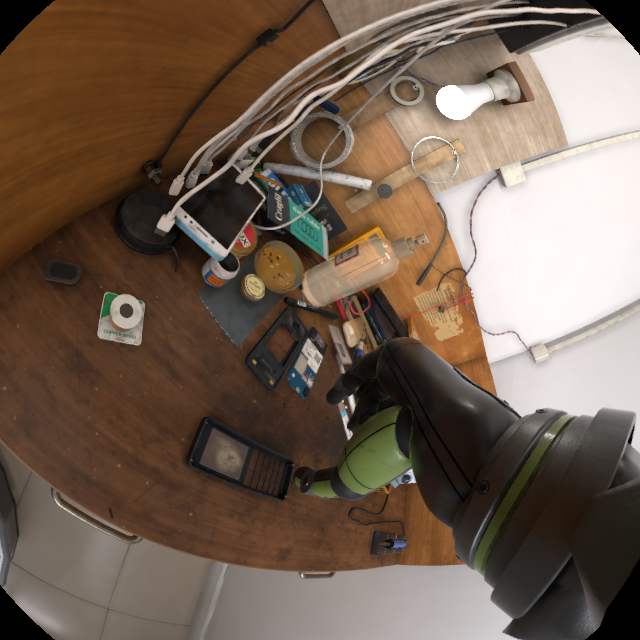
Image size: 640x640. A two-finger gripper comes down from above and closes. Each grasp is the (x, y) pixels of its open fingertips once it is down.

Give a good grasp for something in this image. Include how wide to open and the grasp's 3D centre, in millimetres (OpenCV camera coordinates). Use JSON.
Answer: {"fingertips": [[100, 300], [147, 333]], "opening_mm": 49, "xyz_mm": [-158, -2, 159]}

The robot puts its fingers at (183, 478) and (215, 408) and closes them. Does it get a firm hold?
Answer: No

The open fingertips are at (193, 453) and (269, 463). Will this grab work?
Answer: No

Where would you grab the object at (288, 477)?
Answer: [[235, 498], [255, 432]]

